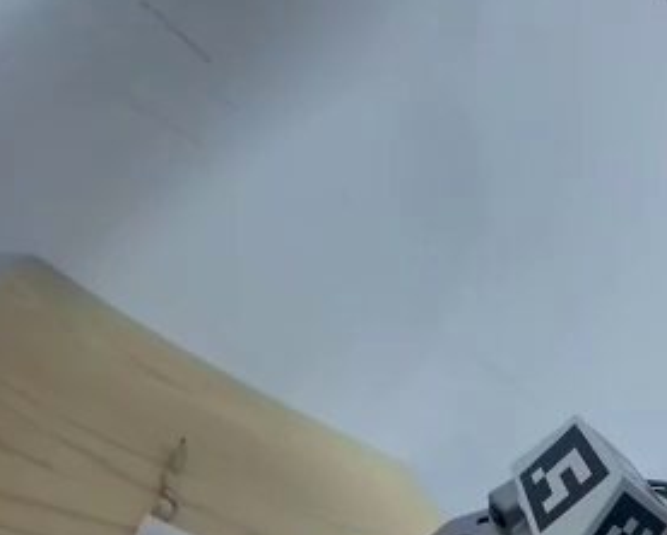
1. what depth is the surface at (405,309) at
50.8 cm
2. distance camera the surface at (576,44)
46.9 cm
3. Say how far the surface at (172,153) is from the surface at (155,454).
28.0 cm
4. Which one is less deep in the scene, the surface at (595,249) or the surface at (225,466)?
the surface at (225,466)
5. Camera-wise, the surface at (172,153) or the surface at (598,220), which is closer?
the surface at (172,153)
6. Tell me if the surface at (155,454) is nearer to the camera than 20 cm. Write 1 for yes and 0 for no.
0
